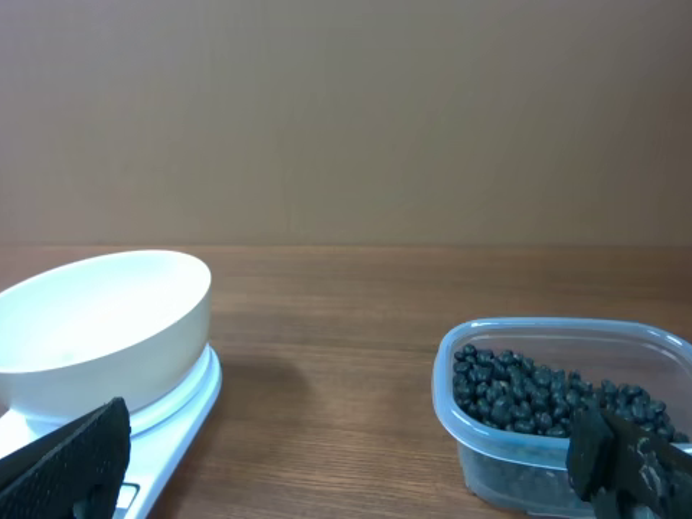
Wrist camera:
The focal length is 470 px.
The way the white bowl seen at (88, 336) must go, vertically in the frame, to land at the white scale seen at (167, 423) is down.
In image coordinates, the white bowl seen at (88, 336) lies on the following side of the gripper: left.
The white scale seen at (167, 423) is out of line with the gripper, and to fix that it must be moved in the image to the right.
